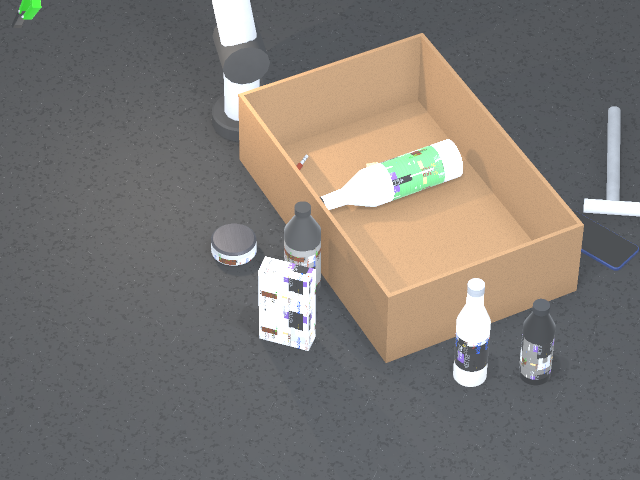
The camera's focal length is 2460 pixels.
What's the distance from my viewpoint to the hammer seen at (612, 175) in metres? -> 4.73
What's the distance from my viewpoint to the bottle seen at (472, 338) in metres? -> 4.29
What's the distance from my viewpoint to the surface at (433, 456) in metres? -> 4.26
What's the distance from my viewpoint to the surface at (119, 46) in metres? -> 5.03
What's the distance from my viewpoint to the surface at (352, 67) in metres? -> 4.76
